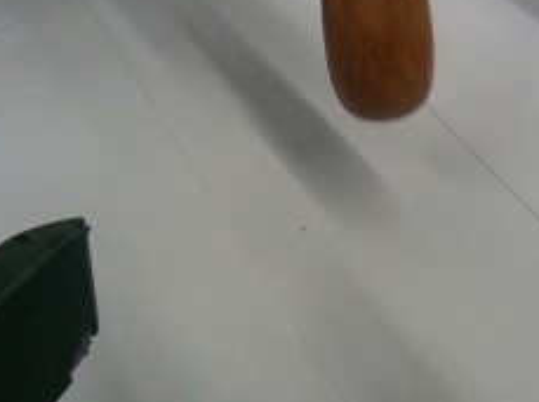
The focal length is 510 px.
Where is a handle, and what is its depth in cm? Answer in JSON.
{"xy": [377, 17], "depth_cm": 12.3}
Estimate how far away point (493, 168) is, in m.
0.19
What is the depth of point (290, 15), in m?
0.24
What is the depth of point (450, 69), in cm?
21.4
